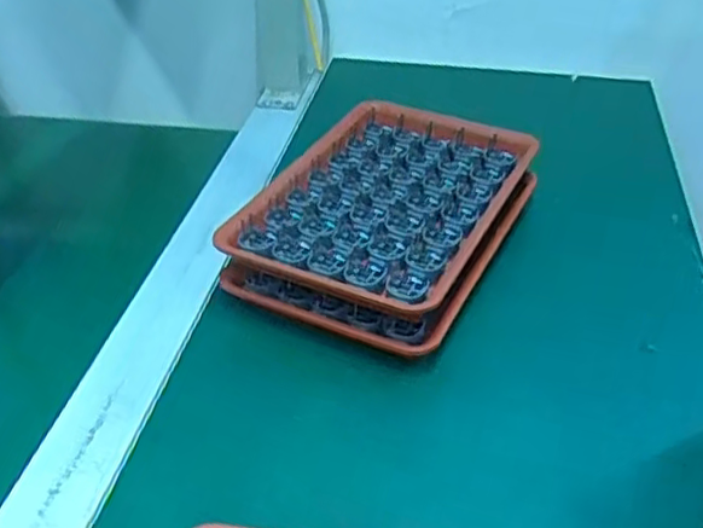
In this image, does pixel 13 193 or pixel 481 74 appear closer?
pixel 481 74

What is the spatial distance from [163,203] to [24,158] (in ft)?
0.554

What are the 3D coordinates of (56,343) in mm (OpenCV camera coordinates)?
(-397, 108, 996)

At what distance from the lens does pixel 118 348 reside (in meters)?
0.489

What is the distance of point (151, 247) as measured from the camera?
1.004 metres

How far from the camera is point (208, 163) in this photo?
32.45 inches

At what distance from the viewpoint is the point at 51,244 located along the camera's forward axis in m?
1.020

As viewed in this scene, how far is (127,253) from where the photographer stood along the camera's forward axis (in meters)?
1.020

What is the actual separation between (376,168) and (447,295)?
138 mm

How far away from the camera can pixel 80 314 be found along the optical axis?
1.026 metres

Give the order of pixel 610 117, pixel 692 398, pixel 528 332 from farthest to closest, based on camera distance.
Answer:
pixel 610 117
pixel 528 332
pixel 692 398

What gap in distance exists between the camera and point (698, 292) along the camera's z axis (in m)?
0.518

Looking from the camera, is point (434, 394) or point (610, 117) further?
point (610, 117)

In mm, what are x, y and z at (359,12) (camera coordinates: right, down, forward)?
(9, -266, 792)

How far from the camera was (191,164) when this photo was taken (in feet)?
2.737

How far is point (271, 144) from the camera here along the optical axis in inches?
28.48

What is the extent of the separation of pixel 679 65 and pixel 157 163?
578mm

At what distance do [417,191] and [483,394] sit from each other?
16.7 cm

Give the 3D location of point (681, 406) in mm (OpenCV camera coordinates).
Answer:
(195, 84, 428)

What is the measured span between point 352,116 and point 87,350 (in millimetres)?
604

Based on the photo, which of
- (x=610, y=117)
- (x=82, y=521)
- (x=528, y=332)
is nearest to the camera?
(x=82, y=521)

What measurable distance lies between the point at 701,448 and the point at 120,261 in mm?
821

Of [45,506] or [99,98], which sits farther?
[99,98]
